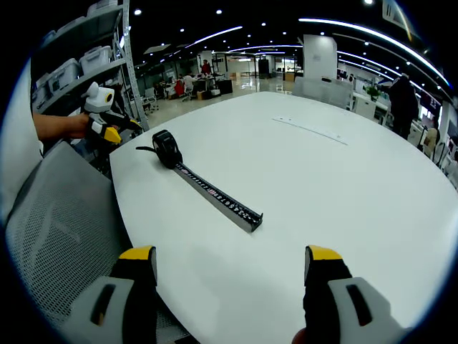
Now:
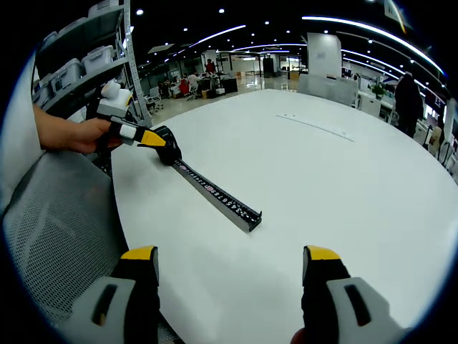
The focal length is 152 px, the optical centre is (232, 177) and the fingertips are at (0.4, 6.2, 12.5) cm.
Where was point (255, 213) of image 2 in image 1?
[256, 215]
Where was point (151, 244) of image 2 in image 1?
[149, 244]
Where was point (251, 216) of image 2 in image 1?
[253, 217]
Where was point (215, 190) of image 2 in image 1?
[218, 194]
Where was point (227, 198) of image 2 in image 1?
[229, 201]
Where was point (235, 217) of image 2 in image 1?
[237, 219]
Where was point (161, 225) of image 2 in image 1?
[165, 227]
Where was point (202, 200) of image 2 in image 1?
[205, 202]
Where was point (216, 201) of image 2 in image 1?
[219, 204]
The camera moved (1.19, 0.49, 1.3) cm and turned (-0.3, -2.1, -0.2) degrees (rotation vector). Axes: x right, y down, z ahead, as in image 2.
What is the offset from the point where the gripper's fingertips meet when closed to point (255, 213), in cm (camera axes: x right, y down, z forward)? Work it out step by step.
Same point in image 1: (256, 215)
Lens distortion: small
With the camera's turn undone = (256, 215) rotated by (0.3, 2.1, 0.2) degrees = (262, 214)
Shift in x = 262 - 255 = 7 px, too small to triangulate
Depth ~ 19.9 cm
Right of the camera ~ 3.1 cm
Down from the camera ~ 4.9 cm
Offset = (right, down, depth) - fingertips = (3.1, 4.9, 19.9) - (0.4, 6.2, 12.5) = (2.7, -1.3, 7.4) cm
If I closed now, would that point be between the fingertips? no
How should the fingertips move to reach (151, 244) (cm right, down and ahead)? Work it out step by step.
Same point in image 1: (149, 244)
Lens distortion: too large to triangulate
Depth ~ 18.8 cm
Right of the camera ~ -12.1 cm
Down from the camera ~ 10.1 cm
Offset = (right, down, depth) - fingertips = (-12.1, 10.1, 18.8) - (0.4, 6.2, 12.5) = (-12.5, 3.9, 6.3) cm
If I closed now, would that point be between the fingertips? no
